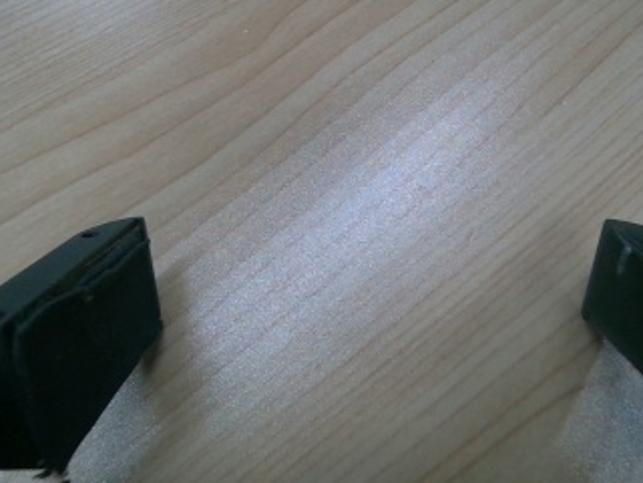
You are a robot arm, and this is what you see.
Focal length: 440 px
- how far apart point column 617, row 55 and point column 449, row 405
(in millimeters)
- approx. 113 millimeters
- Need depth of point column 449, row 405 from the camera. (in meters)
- approx. 0.092 meters
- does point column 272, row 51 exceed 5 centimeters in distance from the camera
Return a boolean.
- true
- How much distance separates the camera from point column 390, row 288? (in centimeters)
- approx. 10.1 centimeters
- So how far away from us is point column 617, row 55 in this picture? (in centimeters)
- approx. 12.4 centimeters
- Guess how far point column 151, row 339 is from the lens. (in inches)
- approx. 3.7 inches
